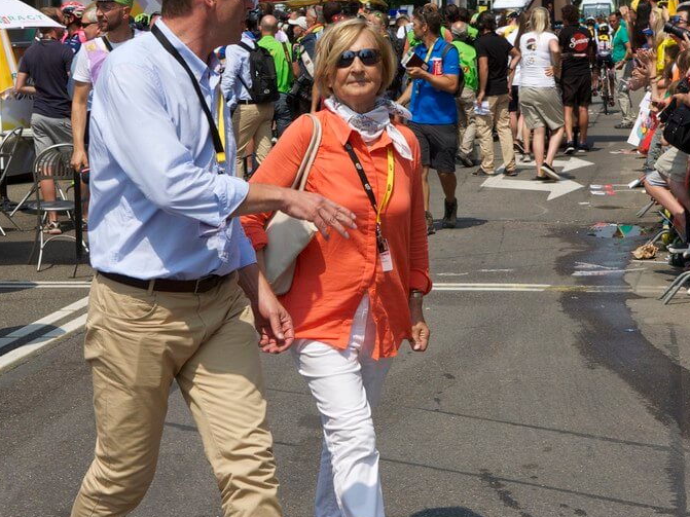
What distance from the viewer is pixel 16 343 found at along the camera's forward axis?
9.33 m

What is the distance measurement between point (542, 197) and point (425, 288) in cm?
1197

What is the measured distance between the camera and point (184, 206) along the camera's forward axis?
3.95m

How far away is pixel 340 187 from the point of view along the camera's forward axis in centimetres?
467

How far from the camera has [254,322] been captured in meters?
4.57

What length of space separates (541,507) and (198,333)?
6.77 ft

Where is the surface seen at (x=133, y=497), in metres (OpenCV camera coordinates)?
(-0.63, 0.71, 4.30)

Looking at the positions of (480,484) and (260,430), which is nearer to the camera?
(260,430)

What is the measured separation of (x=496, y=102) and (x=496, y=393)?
11586 millimetres

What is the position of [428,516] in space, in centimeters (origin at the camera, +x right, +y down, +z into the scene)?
(33, 101, 564)

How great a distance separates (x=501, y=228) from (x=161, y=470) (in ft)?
28.0

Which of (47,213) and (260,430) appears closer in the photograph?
(260,430)

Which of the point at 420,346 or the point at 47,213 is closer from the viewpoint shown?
the point at 420,346

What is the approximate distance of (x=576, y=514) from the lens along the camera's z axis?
559cm

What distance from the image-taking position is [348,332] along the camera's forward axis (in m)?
4.62

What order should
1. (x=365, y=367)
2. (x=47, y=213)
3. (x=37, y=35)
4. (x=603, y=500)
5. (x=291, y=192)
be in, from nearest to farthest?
(x=291, y=192) < (x=365, y=367) < (x=603, y=500) < (x=47, y=213) < (x=37, y=35)

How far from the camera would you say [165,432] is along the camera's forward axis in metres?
7.10

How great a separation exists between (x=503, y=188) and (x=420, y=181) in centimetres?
1298

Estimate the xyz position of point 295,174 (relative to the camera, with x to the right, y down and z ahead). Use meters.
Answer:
(-0.16, -0.27, 4.71)

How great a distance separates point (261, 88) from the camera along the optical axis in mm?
15364

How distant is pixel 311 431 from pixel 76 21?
9.97 metres

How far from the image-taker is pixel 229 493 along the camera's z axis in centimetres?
406

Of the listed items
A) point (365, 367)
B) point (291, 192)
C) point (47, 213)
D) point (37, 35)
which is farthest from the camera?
point (37, 35)
